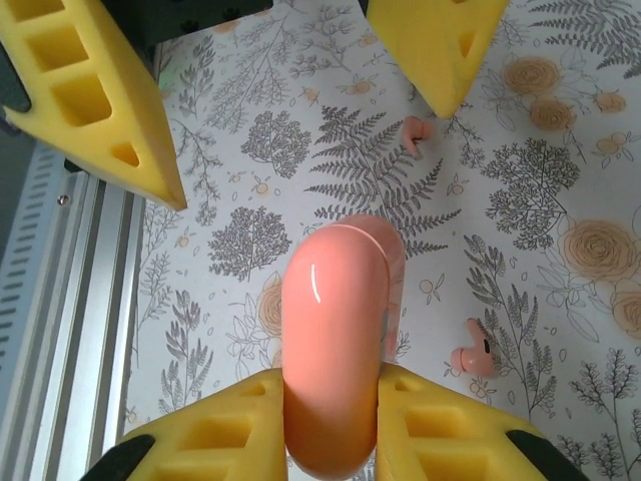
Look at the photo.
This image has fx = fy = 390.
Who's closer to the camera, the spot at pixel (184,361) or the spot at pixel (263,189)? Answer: the spot at pixel (184,361)
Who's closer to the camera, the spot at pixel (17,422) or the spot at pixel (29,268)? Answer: the spot at pixel (17,422)
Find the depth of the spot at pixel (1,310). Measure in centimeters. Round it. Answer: roughly 31 cm
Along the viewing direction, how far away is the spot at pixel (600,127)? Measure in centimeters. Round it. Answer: roughly 27 cm
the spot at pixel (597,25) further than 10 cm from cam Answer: yes
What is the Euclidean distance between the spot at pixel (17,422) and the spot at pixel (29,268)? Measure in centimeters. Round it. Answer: roughly 12 cm
